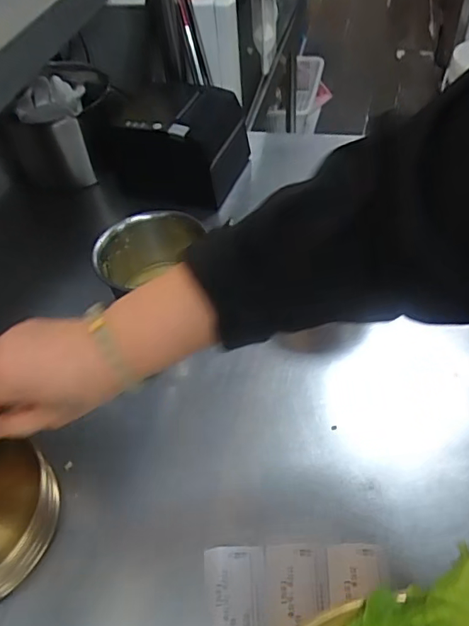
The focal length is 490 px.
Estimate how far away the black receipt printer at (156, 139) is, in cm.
78.5
